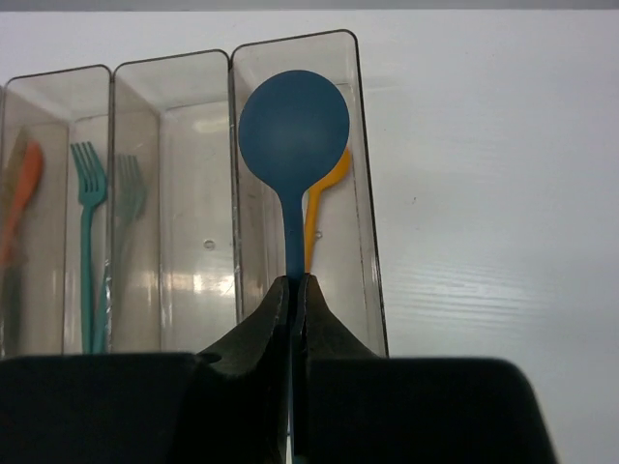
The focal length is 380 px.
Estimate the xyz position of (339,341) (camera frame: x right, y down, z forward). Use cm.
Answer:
(0.6, 2.3, 8.4)

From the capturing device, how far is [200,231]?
0.282 m

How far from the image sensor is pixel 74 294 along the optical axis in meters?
0.286

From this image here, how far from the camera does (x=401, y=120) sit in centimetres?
27.6

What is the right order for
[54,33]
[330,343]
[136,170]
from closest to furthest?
[330,343] < [136,170] < [54,33]

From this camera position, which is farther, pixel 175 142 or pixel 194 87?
pixel 175 142

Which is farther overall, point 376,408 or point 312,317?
point 312,317

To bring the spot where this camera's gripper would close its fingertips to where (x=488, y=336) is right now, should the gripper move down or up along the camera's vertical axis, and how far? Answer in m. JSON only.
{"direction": "down", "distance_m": 0.047}

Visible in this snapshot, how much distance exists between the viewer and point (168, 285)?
278 millimetres

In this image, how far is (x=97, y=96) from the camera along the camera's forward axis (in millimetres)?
276

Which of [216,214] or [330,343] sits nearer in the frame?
[330,343]

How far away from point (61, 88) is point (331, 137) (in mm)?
234

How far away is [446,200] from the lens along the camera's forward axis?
263 mm

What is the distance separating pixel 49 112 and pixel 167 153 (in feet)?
0.302

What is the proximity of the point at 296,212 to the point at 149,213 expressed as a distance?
0.192 metres

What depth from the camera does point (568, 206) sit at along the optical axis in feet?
0.829

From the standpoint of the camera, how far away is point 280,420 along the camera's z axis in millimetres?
67

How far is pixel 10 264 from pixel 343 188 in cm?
26.1

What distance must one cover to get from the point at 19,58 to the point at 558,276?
1.502 ft

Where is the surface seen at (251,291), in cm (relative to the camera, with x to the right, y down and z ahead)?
(-4.0, 3.8, 25.6)

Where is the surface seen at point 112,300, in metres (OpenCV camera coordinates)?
(-0.133, 0.044, 0.254)

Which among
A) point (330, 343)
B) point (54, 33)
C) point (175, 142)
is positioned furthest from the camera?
point (54, 33)

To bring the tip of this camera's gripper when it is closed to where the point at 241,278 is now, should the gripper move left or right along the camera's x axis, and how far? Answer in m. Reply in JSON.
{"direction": "left", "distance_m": 0.034}

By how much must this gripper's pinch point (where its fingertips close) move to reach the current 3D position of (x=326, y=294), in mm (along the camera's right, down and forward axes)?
(16, 22, 114)

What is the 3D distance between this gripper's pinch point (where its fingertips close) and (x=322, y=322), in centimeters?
5.3

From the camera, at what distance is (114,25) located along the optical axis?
0.324m

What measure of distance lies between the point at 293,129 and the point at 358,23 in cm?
20.7
